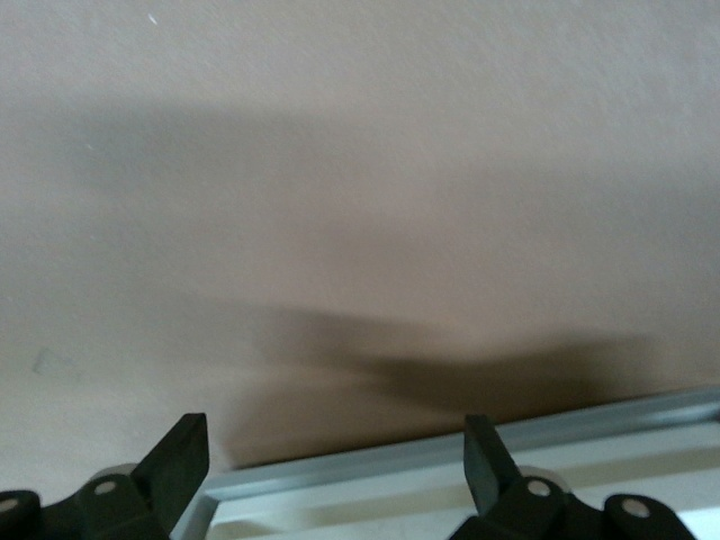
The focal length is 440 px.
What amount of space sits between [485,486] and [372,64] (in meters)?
0.149

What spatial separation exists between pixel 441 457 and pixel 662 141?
0.165 meters

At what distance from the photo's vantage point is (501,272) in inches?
7.52

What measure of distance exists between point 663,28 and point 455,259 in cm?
11.0

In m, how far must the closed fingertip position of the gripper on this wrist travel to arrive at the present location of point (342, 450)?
0.081

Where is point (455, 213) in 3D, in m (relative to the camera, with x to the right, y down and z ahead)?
(0.038, -0.026, 0.182)

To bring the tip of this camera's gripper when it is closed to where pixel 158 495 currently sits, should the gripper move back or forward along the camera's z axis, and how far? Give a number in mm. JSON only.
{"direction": "back", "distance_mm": 49}

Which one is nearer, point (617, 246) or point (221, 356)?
point (617, 246)

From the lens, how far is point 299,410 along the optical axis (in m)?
0.229

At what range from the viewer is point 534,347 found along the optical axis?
0.670 ft

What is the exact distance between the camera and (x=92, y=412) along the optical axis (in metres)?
0.242

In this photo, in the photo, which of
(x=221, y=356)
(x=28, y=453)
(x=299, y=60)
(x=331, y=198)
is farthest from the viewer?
(x=28, y=453)

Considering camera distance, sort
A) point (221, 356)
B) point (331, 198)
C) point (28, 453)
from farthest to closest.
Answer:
point (28, 453)
point (221, 356)
point (331, 198)

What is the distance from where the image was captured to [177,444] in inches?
5.00

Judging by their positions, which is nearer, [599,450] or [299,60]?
[299,60]

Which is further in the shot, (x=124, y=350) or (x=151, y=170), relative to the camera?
(x=124, y=350)

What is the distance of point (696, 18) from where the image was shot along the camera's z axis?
0.491 ft

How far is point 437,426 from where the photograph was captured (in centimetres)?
22.7

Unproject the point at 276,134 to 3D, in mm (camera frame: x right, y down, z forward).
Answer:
(-35, -57, 175)

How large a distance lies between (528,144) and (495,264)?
0.168ft

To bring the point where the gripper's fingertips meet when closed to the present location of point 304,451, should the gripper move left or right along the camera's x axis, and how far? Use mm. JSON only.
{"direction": "left", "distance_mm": 22}

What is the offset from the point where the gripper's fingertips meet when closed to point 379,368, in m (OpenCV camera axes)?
(0.018, -0.016, 0.051)

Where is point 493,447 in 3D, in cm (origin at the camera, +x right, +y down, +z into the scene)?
(3.8, 5.1, 12.7)

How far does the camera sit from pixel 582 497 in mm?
188

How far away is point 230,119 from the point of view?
0.175 meters

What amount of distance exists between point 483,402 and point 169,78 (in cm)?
20.2

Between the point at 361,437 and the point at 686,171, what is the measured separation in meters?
0.191
